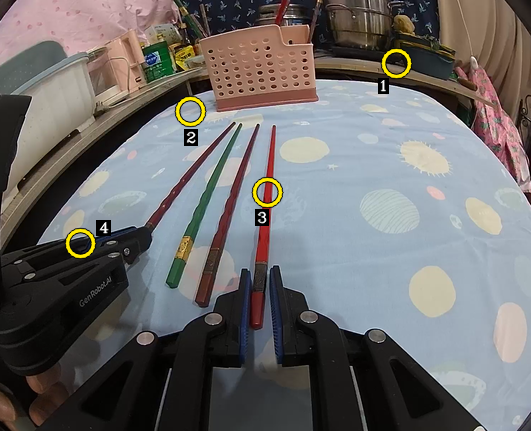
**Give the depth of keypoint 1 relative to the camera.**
602 mm

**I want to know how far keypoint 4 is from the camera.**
117 mm

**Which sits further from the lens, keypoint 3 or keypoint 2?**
Keypoint 2

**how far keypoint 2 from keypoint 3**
339 mm

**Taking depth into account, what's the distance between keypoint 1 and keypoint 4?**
1019 mm

